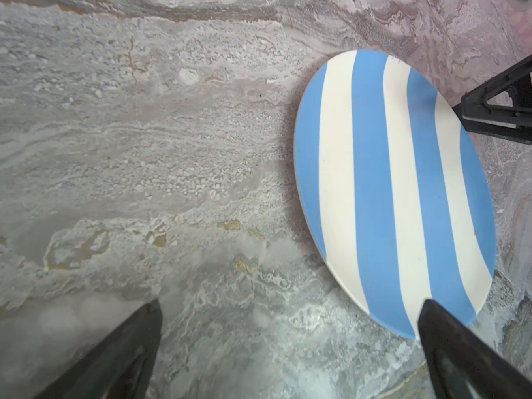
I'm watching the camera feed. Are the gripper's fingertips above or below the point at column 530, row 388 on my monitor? Above
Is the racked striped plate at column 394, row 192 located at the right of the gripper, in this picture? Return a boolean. True
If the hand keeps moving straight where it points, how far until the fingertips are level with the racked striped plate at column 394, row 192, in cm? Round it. 10
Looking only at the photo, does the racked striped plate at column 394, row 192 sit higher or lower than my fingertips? Higher
